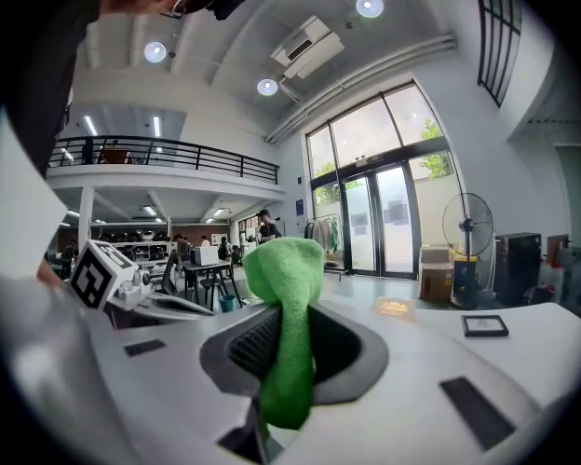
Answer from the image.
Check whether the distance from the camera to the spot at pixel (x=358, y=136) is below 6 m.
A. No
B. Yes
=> B.
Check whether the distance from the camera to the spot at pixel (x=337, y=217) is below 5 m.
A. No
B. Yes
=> B.
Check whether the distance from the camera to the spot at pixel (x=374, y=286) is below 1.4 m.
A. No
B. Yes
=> A.
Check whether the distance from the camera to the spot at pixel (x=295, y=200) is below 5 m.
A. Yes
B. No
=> A.
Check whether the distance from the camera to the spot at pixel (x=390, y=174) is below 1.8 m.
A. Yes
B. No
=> B.
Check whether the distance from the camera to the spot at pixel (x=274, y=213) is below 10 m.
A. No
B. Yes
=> B.
